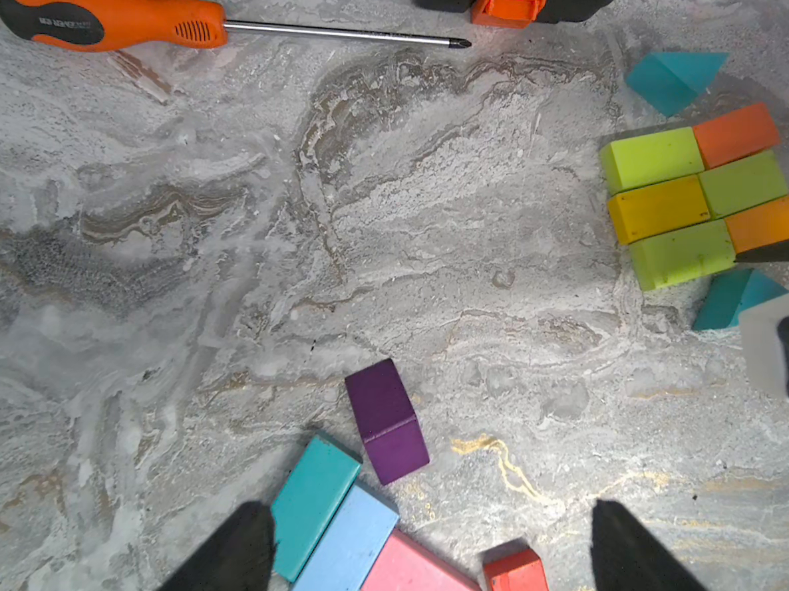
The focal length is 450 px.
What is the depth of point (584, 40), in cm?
30.7
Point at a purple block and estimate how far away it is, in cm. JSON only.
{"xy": [374, 387], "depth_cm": 24.2}
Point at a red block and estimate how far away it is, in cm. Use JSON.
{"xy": [517, 576], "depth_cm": 23.5}
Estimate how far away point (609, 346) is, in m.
0.274
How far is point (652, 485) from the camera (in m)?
0.265
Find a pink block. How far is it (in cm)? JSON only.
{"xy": [414, 584], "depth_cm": 22.9}
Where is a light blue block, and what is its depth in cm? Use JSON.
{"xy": [357, 534], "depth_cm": 22.8}
